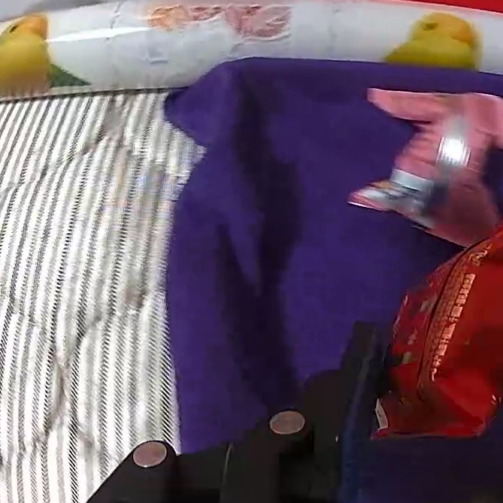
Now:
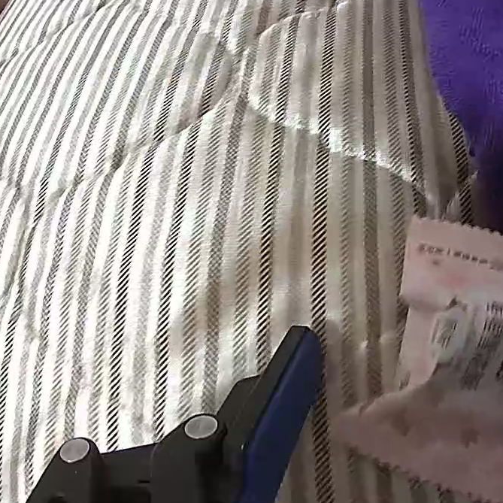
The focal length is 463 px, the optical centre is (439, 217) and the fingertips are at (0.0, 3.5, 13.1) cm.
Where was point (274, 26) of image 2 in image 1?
[90, 333]
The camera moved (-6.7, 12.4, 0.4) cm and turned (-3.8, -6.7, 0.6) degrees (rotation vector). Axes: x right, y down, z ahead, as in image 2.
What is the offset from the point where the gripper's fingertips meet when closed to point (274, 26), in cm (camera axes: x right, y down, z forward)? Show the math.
Match in image 1: (90, 333)
Lens distortion: too large to triangulate
Depth ≈ 17.7 cm
Right of the camera ≈ -7.0 cm
Down from the camera ≈ -8.1 cm
Offset = (right, down, depth) − fingertips = (-7.0, -8.1, 17.7) − (0.0, 3.5, 13.1) = (-7.0, -11.6, 4.6) cm
If I closed now, would that point be between the fingertips? no
